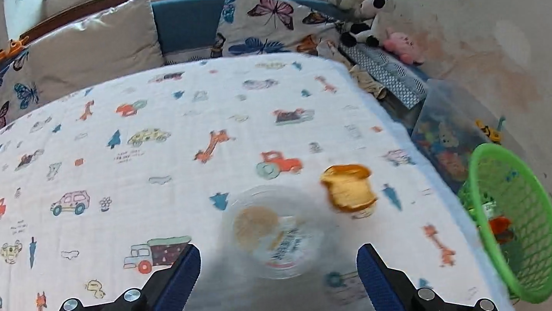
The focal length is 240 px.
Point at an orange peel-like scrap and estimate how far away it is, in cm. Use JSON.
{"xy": [349, 188], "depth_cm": 20.4}
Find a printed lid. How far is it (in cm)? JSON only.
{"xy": [276, 233], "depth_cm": 16.4}
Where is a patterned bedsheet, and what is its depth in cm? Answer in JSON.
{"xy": [162, 161], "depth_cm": 21.5}
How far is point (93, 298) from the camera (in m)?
0.12
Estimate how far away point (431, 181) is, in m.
0.25
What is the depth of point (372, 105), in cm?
33.5
